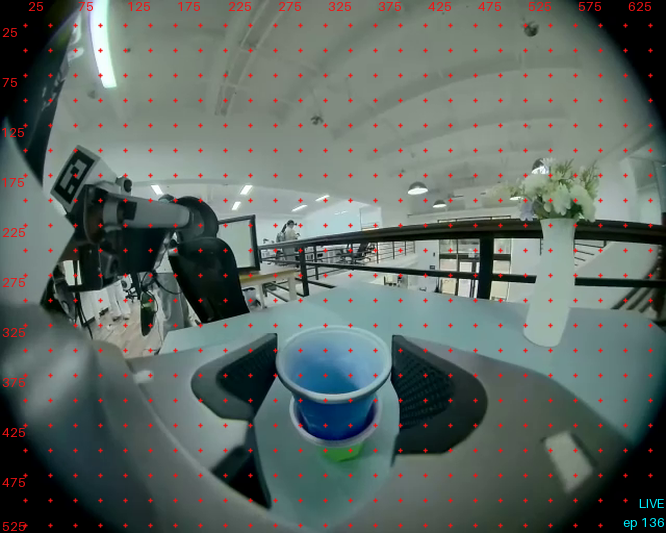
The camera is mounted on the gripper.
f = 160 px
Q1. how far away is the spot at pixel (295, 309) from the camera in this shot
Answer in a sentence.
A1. The estimated depth of the spot at pixel (295, 309) from the camera is 0.52 m.

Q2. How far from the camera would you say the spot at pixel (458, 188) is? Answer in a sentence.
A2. Measured from the camera, the spot at pixel (458, 188) is 4.32 m away.

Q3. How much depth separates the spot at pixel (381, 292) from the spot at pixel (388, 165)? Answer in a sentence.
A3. Taking the spot at pixel (381, 292) as the reference, the spot at pixel (388, 165) is farther away by 3.65 m.

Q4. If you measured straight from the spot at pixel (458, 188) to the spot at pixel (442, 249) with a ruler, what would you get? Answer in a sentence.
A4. Measured point to point, the spot at pixel (458, 188) and the spot at pixel (442, 249) are 2.78 m apart.

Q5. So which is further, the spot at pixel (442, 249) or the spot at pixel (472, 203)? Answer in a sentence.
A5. For the spot at pixel (442, 249) versus the spot at pixel (472, 203), the deeper object is the spot at pixel (442, 249).

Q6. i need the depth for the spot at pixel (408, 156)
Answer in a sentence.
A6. Measured from the camera, the spot at pixel (408, 156) is 3.75 m away.

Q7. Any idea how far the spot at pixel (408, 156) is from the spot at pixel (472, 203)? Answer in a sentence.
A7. The spot at pixel (472, 203) lies at a distance from the spot at pixel (408, 156) of about 2.74 m.

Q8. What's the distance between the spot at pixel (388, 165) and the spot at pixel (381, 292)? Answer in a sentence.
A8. distance from the spot at pixel (388, 165) to the spot at pixel (381, 292) is roughly 5.02 m

